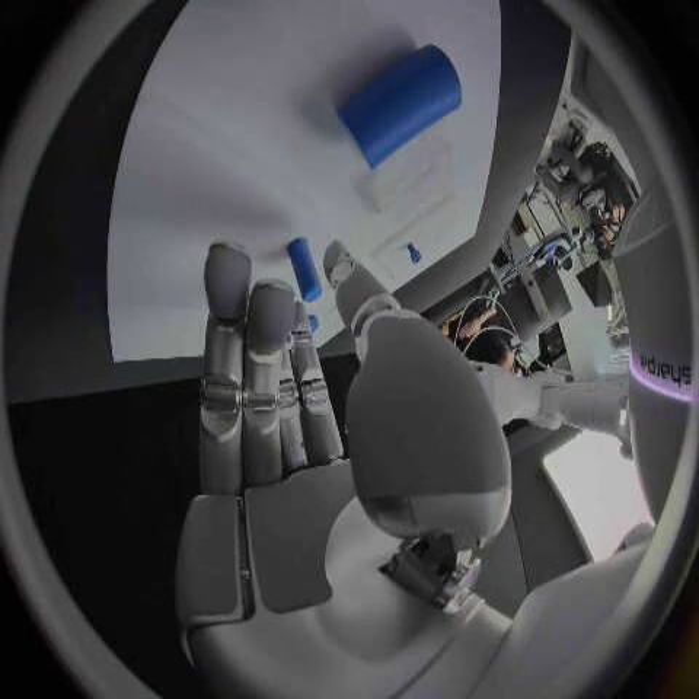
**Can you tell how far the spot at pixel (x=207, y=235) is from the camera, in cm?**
9.5 cm

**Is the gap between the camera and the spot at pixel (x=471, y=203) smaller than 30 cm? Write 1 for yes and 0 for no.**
1

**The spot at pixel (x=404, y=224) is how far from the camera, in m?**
0.191 m

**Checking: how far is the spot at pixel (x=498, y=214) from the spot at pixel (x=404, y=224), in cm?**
23.5 cm

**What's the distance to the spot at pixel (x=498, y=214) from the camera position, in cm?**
25.3 cm

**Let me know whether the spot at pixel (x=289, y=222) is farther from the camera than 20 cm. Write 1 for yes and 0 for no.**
0

